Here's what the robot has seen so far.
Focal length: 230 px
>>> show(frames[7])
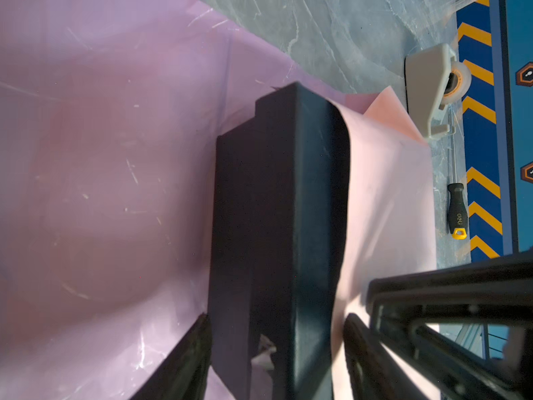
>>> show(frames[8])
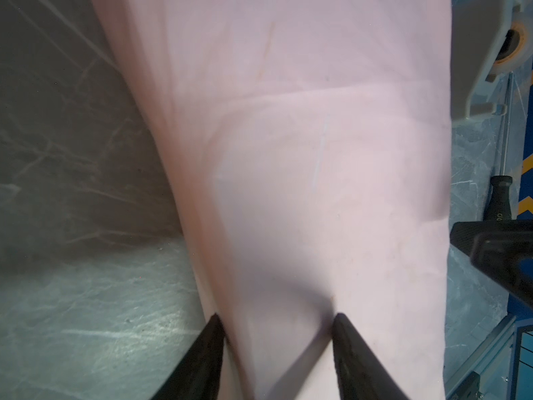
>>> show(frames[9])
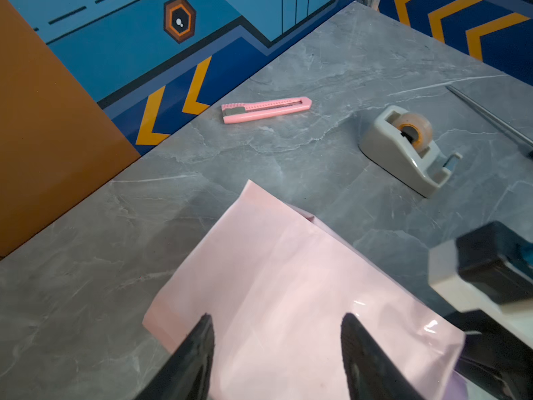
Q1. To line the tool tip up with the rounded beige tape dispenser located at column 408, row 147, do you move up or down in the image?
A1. up

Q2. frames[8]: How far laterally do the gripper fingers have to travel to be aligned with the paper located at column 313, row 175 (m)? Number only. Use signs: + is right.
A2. 0.013

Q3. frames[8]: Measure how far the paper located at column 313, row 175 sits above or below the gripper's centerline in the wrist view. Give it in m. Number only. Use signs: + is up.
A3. 0.060

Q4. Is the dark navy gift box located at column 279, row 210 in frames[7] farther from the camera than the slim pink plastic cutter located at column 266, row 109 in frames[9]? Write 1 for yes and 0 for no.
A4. 0

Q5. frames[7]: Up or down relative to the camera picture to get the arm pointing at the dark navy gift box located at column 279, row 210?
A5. up

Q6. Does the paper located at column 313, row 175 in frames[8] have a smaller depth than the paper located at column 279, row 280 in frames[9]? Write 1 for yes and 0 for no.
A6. 1

